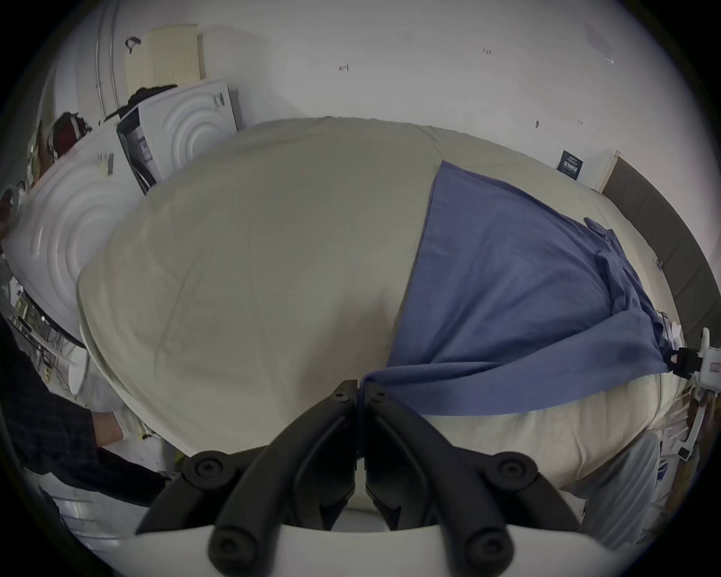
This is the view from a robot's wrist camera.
Depth reading at point [296, 291]? -> 8.0 inches
Which has the larger depth value, point [326, 236] or point [364, 355]? -> Point [326, 236]
Checking: how far is point [231, 183] from my camera right now? -> 13.9 inches
Check which of point [393, 376] and point [444, 253] is farther from the camera. -> Point [444, 253]
does point [185, 362] sit further than 3 inches away from the lens
Yes or no? -> Yes
